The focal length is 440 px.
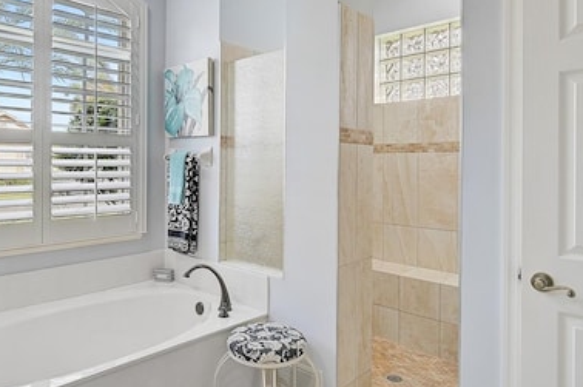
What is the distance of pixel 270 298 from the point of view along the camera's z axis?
256cm

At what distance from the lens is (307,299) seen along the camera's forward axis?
239 centimetres

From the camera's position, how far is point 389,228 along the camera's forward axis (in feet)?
12.6

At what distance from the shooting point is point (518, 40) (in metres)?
1.66

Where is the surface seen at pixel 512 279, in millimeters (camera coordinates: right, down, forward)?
(799, 310, 1726)

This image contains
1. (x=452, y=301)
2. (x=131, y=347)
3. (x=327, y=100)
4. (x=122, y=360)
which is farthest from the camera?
(x=452, y=301)

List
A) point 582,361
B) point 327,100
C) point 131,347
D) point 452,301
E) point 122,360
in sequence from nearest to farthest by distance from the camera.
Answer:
point 582,361, point 122,360, point 327,100, point 131,347, point 452,301

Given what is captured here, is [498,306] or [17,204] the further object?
[17,204]

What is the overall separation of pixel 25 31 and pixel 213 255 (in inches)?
68.3

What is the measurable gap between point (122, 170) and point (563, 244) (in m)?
2.43

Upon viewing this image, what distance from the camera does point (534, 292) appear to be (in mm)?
1688

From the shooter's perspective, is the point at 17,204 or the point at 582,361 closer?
the point at 582,361

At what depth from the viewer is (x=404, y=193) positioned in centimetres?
374

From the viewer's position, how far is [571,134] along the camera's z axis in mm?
1584

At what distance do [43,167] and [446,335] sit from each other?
9.41 feet

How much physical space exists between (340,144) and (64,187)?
166cm

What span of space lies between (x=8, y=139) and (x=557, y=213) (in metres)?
2.60

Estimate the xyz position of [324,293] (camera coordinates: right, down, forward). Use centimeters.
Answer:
(16, 51, 233)

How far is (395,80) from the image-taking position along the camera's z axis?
13.0ft

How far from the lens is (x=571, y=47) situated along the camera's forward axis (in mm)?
1557

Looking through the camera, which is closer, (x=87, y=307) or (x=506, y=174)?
(x=506, y=174)

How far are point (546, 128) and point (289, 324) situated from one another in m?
1.55

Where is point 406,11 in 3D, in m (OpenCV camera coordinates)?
(0.96, -1.56, 3.78)
